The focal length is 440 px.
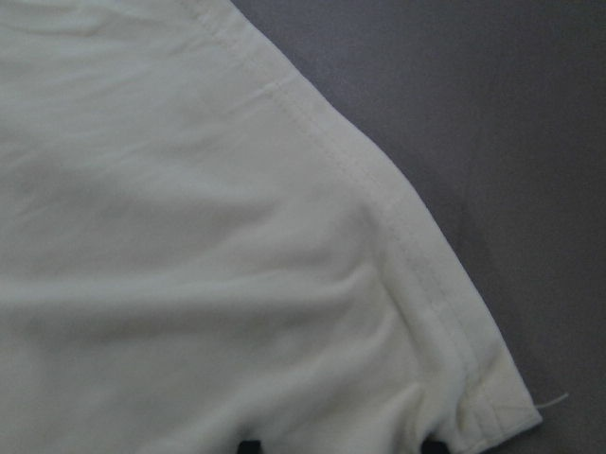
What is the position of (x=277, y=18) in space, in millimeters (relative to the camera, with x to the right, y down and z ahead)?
(-13, -101, 214)

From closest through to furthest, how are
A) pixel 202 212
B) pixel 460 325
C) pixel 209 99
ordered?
pixel 460 325
pixel 202 212
pixel 209 99

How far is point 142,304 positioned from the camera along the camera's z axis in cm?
16.6

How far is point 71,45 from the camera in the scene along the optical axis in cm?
21.6

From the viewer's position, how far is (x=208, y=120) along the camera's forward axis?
0.639 ft

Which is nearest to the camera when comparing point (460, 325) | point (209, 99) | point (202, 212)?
point (460, 325)

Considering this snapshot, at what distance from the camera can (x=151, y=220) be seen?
17.9cm

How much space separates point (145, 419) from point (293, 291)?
6.8 cm

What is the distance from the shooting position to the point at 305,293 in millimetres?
165

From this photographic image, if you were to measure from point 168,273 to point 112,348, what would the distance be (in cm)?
3.3

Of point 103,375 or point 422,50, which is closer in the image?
point 103,375

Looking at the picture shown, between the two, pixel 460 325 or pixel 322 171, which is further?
pixel 322 171

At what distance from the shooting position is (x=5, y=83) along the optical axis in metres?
0.208

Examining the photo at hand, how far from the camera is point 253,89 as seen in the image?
0.198 metres

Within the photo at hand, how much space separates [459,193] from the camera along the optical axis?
176 millimetres

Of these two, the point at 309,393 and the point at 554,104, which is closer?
the point at 309,393

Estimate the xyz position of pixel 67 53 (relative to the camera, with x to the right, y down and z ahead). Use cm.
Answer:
(-11.6, -8.4, 21.4)

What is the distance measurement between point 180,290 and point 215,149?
6.2cm

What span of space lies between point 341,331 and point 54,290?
11.2 centimetres

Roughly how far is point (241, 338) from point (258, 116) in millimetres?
96

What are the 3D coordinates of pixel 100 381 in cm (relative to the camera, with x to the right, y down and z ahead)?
(-7.3, 5.6, 15.8)

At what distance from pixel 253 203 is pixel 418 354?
0.085 meters

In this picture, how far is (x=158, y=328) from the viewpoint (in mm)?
162
